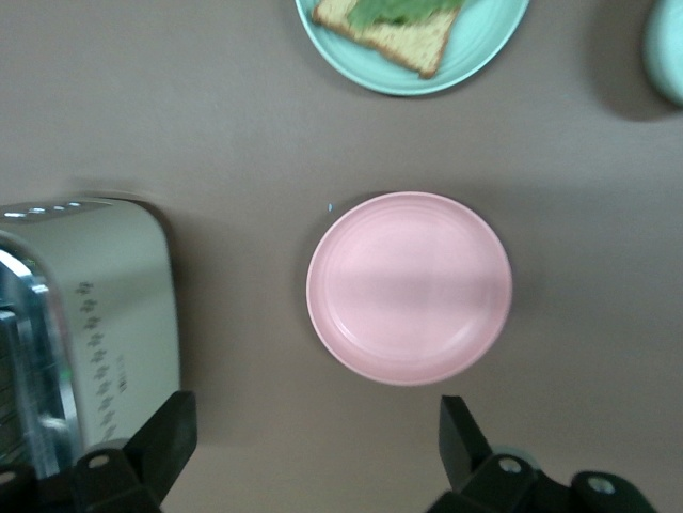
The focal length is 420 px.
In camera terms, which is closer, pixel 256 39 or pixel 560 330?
pixel 256 39

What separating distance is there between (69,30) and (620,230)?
1.825 feet

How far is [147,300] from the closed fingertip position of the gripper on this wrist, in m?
0.265

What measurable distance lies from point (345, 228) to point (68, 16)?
31.9 centimetres

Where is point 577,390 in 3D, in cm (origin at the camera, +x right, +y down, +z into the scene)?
(25.5, 14.1, 44.9)

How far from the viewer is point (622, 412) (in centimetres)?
45.2

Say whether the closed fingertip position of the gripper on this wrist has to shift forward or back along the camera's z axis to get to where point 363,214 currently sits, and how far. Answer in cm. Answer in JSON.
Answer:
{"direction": "forward", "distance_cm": 24.0}

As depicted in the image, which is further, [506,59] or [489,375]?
[489,375]

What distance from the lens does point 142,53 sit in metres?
0.382

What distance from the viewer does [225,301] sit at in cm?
44.1

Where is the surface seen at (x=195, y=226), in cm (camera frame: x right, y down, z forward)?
(-15.2, -3.6, 42.1)

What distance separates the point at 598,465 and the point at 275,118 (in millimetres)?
520

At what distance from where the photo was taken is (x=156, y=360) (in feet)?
1.275

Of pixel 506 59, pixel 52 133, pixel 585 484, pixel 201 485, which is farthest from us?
pixel 201 485

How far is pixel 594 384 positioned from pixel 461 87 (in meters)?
0.343

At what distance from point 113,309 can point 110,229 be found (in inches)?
2.64

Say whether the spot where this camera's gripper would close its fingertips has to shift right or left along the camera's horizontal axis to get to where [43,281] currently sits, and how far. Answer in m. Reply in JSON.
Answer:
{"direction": "left", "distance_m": 0.179}

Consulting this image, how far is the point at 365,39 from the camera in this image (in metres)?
0.352

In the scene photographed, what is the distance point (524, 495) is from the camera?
9.6cm

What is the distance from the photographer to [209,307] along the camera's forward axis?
0.444m

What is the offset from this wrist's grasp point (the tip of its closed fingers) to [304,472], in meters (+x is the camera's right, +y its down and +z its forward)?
(-0.038, 0.191, 0.329)

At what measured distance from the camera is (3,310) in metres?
0.258

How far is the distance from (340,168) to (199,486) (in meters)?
0.420

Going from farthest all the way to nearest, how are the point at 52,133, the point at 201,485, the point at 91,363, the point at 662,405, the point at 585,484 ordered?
the point at 201,485
the point at 662,405
the point at 52,133
the point at 91,363
the point at 585,484

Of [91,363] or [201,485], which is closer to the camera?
[91,363]

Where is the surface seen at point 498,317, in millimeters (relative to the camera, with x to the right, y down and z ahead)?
(157, 58, 421)

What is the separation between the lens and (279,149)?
39.9 centimetres
